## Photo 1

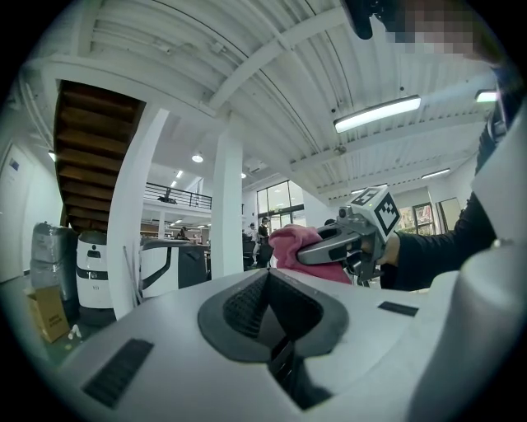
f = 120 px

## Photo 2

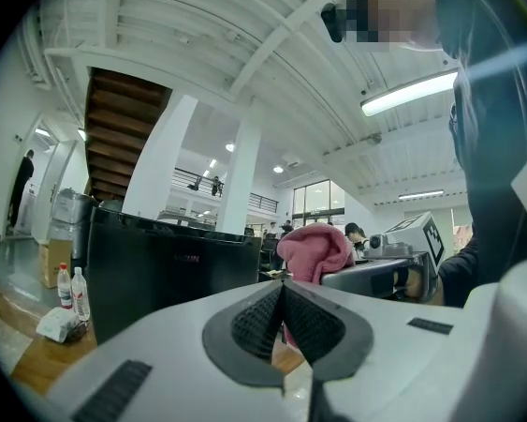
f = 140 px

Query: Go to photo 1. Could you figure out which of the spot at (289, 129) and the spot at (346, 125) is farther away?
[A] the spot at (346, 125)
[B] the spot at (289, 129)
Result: B
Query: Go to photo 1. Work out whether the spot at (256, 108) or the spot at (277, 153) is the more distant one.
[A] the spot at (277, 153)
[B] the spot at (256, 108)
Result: A
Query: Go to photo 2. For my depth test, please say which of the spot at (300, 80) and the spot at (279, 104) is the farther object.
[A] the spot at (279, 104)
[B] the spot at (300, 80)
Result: A
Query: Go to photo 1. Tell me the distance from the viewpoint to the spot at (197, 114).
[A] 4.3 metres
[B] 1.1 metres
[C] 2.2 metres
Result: B
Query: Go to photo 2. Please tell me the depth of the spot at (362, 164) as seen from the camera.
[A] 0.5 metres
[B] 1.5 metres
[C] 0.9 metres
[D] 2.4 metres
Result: D
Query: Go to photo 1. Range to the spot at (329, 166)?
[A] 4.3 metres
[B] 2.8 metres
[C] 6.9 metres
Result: B
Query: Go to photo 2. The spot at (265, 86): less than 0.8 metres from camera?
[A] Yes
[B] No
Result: B
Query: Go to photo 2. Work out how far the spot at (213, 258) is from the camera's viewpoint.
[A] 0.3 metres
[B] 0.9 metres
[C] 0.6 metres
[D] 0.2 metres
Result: A
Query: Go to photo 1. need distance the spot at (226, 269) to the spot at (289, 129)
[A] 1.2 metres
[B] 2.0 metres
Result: B
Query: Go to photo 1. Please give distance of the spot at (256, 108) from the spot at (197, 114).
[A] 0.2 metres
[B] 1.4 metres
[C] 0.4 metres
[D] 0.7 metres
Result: D
